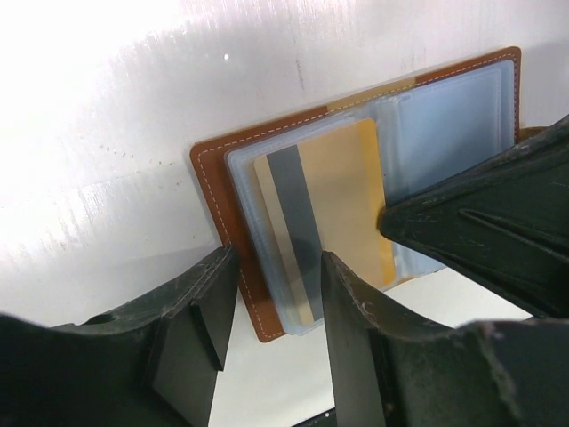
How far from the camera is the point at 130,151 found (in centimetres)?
13.0

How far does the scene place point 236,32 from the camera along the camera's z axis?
126 mm

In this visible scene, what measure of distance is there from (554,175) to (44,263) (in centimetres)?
19.0

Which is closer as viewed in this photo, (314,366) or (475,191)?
(475,191)

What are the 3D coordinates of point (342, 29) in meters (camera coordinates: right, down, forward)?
(0.024, -0.075, 0.136)

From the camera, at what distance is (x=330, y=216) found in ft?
0.507

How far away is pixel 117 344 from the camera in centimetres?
5.3

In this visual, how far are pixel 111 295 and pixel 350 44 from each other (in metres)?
0.145

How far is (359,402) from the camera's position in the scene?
7.3 cm

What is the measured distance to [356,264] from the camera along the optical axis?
0.168m

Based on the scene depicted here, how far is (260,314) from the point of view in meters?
0.168

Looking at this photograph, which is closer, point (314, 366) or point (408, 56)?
point (408, 56)

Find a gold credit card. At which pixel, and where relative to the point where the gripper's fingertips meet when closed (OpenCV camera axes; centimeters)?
(341, 192), offset (3.0, -2.7, 0.3)

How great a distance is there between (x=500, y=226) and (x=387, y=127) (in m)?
0.060

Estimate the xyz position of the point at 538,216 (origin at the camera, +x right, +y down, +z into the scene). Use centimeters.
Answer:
(9.1, 0.0, 12.1)

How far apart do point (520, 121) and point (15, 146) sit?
0.227 m

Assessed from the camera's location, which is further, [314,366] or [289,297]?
[314,366]

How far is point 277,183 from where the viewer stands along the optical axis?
0.142m

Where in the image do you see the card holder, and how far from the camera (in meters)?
(212,182), 0.139 meters
